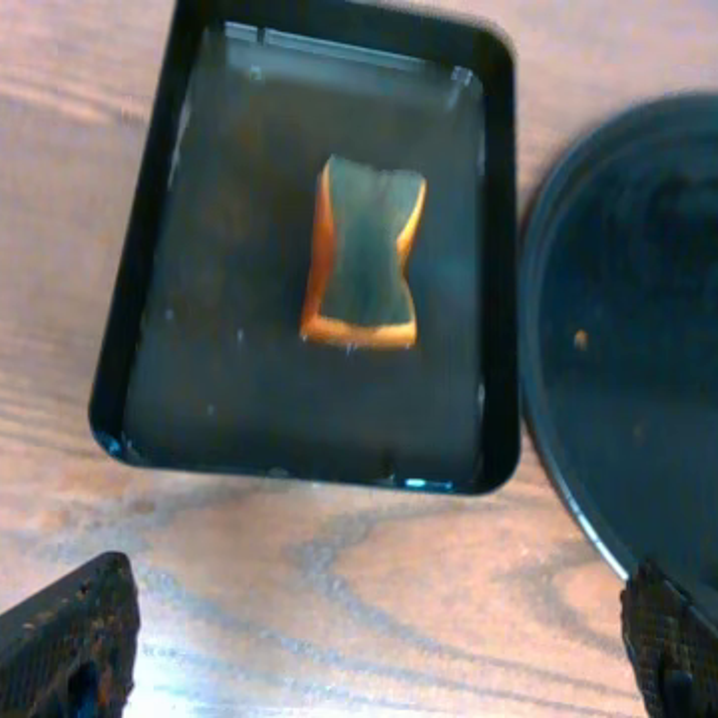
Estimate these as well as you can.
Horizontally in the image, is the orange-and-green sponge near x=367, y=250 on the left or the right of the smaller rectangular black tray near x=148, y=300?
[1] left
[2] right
[2] right
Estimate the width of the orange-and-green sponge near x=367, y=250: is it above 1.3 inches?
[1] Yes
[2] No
[1] Yes
